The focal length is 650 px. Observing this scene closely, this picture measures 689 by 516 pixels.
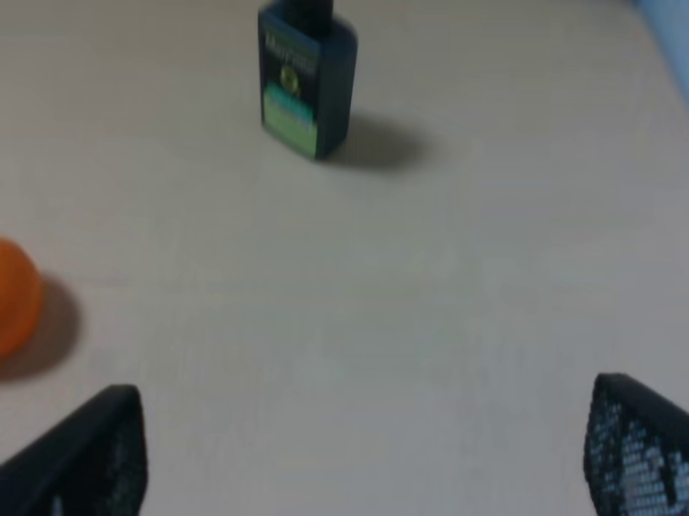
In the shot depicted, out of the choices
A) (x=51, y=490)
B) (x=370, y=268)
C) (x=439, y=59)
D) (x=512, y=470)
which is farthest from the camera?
(x=439, y=59)

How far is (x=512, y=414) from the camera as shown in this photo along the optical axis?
392 millimetres

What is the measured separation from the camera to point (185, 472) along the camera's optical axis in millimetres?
355

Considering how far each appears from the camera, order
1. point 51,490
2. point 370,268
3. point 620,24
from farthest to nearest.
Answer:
1. point 620,24
2. point 370,268
3. point 51,490

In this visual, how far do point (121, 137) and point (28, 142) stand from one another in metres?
0.066

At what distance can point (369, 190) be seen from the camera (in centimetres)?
48.6

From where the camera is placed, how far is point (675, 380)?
413mm

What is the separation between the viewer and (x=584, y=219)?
1.588ft

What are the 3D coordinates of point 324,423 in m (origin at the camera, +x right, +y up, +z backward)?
(-0.010, -0.093, -0.377)

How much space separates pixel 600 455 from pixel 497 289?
32.5cm

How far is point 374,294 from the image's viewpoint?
43.3 centimetres

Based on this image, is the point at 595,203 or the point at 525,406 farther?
the point at 595,203

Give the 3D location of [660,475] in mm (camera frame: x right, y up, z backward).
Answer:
(49, -33, -100)

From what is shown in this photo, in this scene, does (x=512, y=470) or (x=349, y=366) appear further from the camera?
(x=349, y=366)

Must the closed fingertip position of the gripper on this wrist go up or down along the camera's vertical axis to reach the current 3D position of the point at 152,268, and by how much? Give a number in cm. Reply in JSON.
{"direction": "up", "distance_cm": 2.7}

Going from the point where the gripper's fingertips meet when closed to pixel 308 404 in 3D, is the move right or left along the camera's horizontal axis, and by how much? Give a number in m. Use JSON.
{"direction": "left", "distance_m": 0.025}

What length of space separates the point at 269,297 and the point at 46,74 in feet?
0.917

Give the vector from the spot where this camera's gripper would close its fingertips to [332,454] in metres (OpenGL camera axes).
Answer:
(-0.010, -0.077, -0.247)

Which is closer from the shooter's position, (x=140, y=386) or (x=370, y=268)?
(x=140, y=386)

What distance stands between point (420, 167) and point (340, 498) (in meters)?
0.259

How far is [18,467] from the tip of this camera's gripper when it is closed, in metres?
0.057

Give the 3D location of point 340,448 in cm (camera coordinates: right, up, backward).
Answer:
(-0.1, -10.6, -36.9)

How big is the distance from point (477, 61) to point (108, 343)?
0.392 meters

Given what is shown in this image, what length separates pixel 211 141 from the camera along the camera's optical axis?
50.2 centimetres

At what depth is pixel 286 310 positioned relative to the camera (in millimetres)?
422

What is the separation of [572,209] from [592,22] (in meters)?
0.243

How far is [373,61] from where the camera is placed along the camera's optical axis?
1.871 ft
